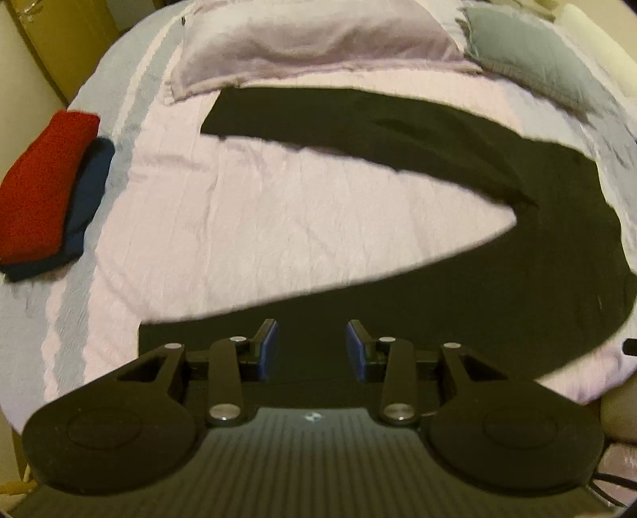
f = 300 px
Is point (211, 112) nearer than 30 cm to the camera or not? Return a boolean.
false

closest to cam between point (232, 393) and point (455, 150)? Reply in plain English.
Comparing point (232, 393) and point (455, 150), the smaller distance from the camera belongs to point (232, 393).

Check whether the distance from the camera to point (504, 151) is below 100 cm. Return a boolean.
true

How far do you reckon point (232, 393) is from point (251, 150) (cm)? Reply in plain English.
From point (232, 393) to point (251, 150) it is 42.2 cm.

